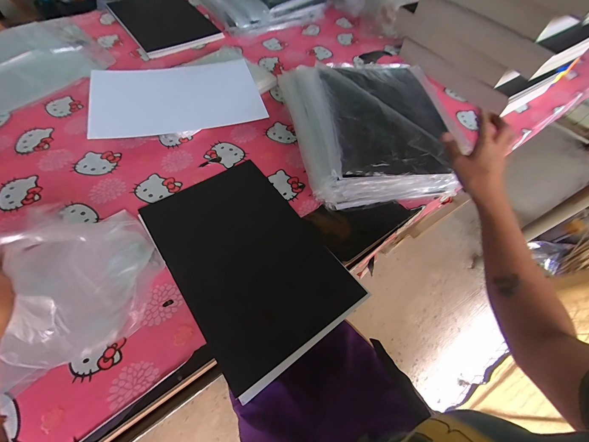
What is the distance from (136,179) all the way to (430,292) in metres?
1.460

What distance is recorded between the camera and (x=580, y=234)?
1.616 m

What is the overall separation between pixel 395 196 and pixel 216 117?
462mm

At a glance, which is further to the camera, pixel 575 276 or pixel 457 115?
pixel 575 276

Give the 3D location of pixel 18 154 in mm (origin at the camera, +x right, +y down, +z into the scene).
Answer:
(-611, -148, 589)

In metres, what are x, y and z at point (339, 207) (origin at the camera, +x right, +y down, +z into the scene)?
(0.093, -0.027, 0.546)

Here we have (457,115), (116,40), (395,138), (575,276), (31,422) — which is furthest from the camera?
(575,276)

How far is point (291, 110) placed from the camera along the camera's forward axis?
64.0cm

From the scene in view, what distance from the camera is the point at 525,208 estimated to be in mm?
1717

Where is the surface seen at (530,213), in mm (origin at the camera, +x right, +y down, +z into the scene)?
(1532, -51, 1724)

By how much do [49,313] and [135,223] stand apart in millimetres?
194

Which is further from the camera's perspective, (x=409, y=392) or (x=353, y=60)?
(x=353, y=60)

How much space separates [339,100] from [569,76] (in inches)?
42.35

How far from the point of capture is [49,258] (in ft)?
1.426

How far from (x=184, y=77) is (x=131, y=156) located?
9.13 inches

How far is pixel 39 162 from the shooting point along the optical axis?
1.890 ft

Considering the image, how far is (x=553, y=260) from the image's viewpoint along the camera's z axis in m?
1.522

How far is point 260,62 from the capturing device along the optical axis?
0.837 metres

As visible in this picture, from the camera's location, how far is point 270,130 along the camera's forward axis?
0.668 meters

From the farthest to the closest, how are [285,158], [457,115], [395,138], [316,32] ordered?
[316,32] → [457,115] → [285,158] → [395,138]

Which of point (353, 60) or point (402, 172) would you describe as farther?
point (353, 60)

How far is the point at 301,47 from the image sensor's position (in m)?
0.908

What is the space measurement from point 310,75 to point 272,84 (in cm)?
13.9
